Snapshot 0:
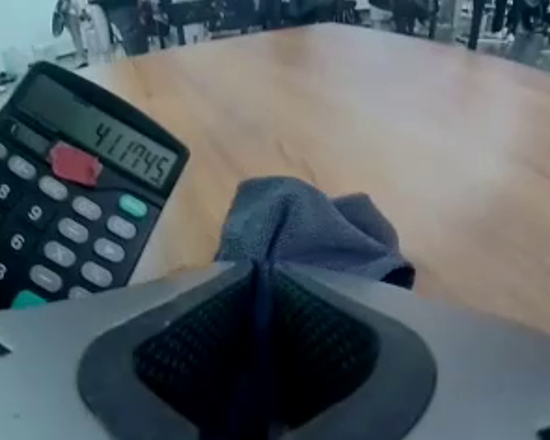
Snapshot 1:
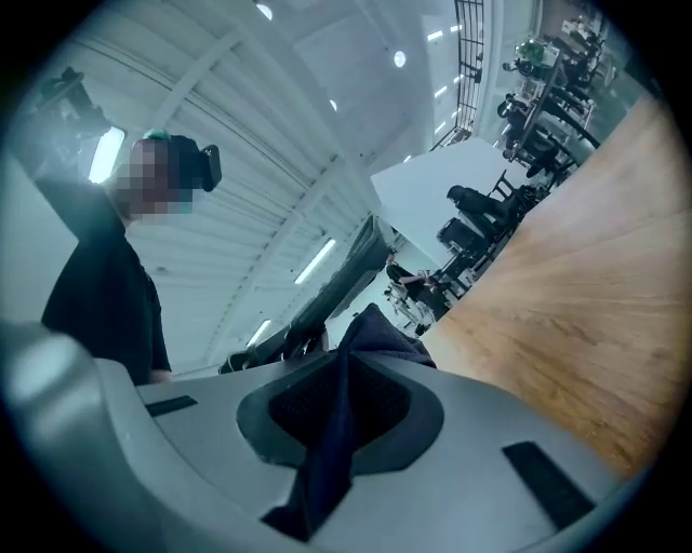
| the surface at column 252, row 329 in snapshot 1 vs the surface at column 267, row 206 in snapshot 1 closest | The surface at column 267, row 206 in snapshot 1. |
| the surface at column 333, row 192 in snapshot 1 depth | 253.0 centimeters. |
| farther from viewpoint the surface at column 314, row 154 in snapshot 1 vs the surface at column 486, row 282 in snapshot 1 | The surface at column 314, row 154 in snapshot 1. |
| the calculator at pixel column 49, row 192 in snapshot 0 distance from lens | 12.7 centimeters. |
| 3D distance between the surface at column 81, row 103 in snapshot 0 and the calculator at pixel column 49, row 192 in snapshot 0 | 5.7 centimeters. |
